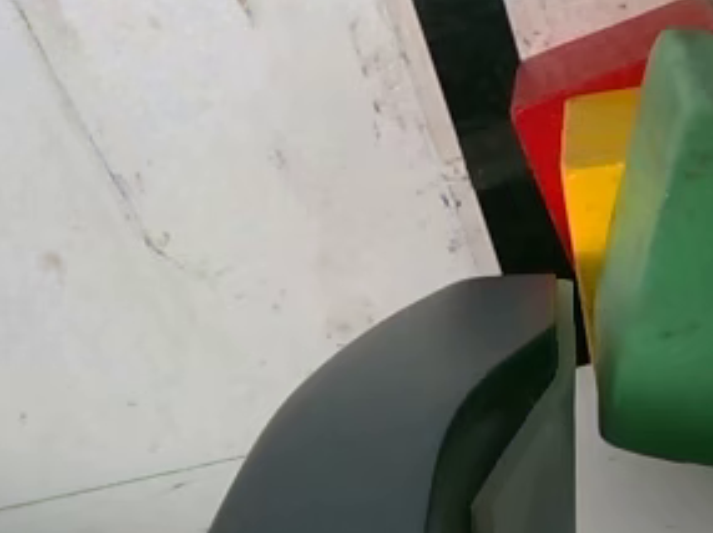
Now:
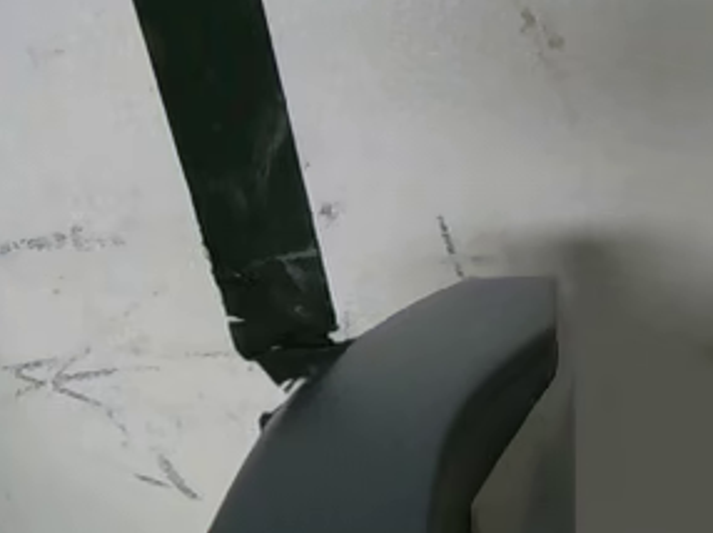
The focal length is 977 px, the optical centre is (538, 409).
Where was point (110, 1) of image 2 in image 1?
out of view
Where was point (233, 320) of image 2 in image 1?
out of view
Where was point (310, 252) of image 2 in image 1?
out of view
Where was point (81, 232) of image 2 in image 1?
out of view
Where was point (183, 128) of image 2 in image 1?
out of view
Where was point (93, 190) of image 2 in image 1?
out of view
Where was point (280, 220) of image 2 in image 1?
out of view
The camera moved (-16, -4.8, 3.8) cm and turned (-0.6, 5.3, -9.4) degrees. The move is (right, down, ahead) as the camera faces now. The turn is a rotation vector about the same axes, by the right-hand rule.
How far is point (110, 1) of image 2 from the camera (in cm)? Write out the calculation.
Same point in image 1: out of view, so can't triangulate
Depth by eye ≈ 14.8 cm
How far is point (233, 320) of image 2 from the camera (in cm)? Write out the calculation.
Same point in image 1: out of view, so can't triangulate
Depth by eye ≈ 17.8 cm
